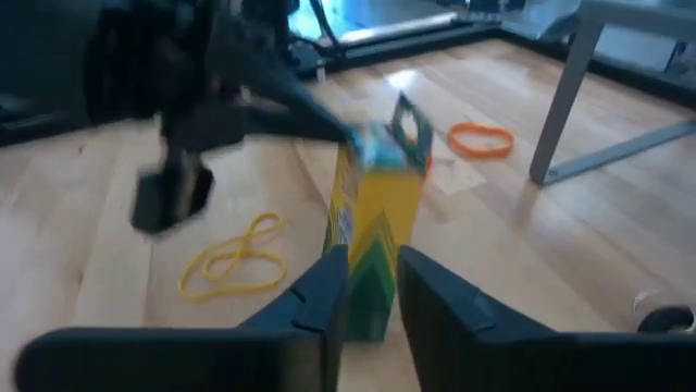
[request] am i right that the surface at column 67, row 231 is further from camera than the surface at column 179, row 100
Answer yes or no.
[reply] yes
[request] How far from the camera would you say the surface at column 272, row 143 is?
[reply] 0.376 meters.
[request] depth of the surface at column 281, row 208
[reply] The camera is 0.292 meters from the surface at column 281, row 208.
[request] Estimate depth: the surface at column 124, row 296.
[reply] Maybe 0.235 meters.
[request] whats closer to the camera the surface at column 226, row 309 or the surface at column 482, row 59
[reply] It looks like the surface at column 226, row 309 is nearer.
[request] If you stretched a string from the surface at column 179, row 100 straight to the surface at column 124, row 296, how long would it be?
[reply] It comes to 0.147 meters.
